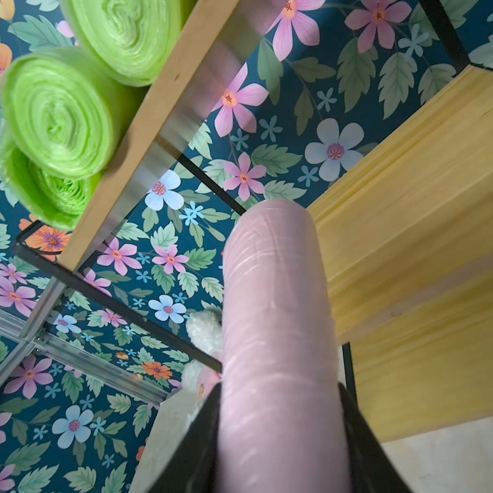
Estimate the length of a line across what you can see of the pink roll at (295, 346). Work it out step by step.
Real size ≈ 3.7 cm
Edge pixels: (223, 346), (337, 346)
Apparent size = 337 − 223 = 114 px
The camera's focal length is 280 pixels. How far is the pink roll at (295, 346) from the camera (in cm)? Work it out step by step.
Depth = focal length × real size / apparent size = 280 × 3.7 / 114 = 9.1 cm
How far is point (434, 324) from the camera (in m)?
0.322
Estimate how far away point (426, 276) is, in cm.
16.8
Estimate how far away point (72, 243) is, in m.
0.168
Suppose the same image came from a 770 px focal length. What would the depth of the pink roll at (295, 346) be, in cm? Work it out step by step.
Depth = focal length × real size / apparent size = 770 × 3.7 / 114 = 25.0 cm
